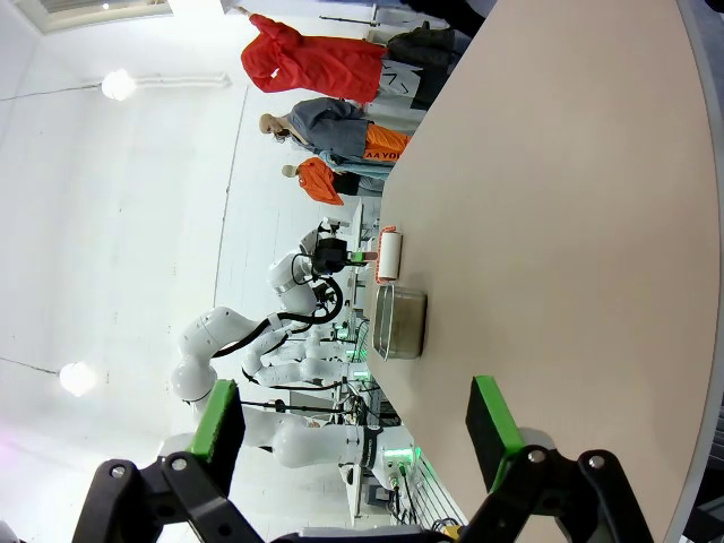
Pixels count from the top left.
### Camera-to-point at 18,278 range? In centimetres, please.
347.1 cm.

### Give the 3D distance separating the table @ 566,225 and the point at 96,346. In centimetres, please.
494.8 cm.

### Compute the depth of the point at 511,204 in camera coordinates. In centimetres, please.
37.3 cm.

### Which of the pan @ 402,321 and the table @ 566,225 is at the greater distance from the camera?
The pan.

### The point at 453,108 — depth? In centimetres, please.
59.3 cm.

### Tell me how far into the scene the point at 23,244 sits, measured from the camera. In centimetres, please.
349.8 cm.

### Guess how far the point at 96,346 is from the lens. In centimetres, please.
396.6 cm.

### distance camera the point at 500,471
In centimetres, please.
10.7 cm.

